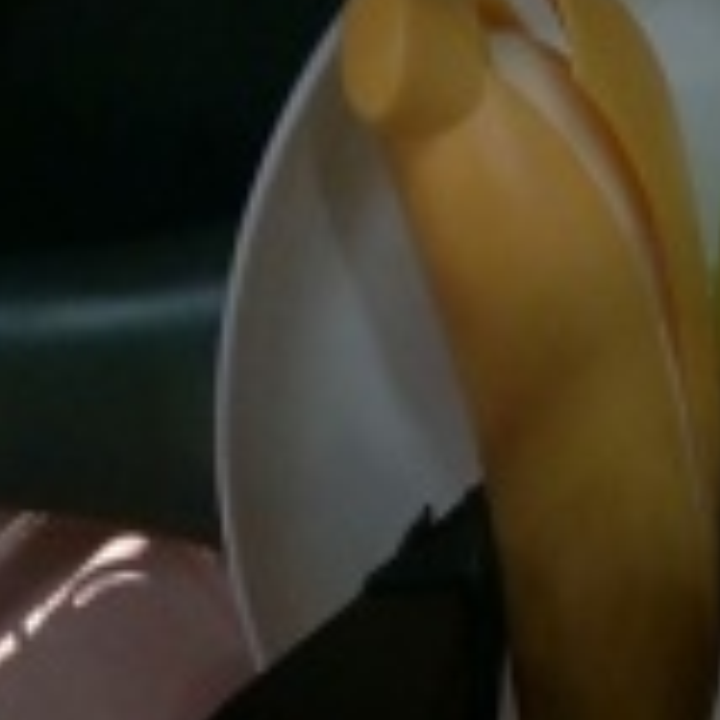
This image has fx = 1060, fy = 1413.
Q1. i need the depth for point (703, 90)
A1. 128 mm.

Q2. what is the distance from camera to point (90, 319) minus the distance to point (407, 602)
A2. 28 mm.

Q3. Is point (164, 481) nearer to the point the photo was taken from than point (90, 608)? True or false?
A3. True.

